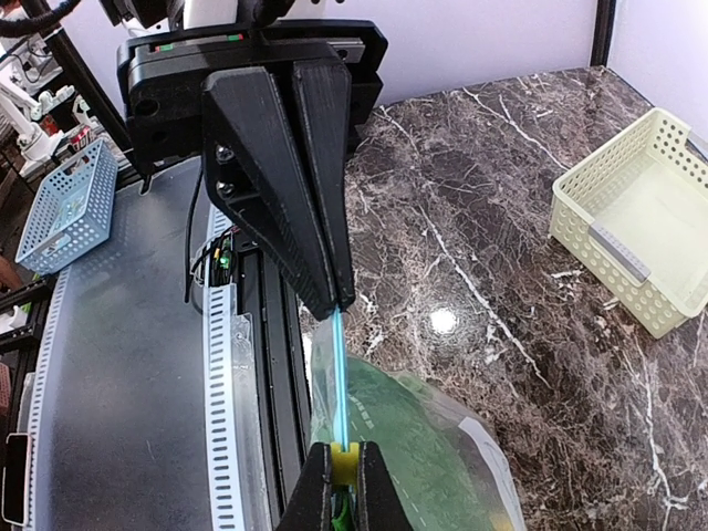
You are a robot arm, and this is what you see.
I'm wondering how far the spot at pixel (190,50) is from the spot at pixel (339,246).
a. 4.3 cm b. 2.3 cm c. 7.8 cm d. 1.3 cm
c
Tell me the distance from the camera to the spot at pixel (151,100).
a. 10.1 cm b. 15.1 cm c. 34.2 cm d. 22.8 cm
a
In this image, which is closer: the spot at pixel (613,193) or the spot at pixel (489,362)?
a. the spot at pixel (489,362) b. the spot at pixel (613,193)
a
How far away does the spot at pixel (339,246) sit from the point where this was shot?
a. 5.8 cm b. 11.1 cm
b
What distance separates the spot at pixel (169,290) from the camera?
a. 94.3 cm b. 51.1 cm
b
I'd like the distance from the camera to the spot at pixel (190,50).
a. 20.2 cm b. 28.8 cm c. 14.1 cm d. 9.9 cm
d
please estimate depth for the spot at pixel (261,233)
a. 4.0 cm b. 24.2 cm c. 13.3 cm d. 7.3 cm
c
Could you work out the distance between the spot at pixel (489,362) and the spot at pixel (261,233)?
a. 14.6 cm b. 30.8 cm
b
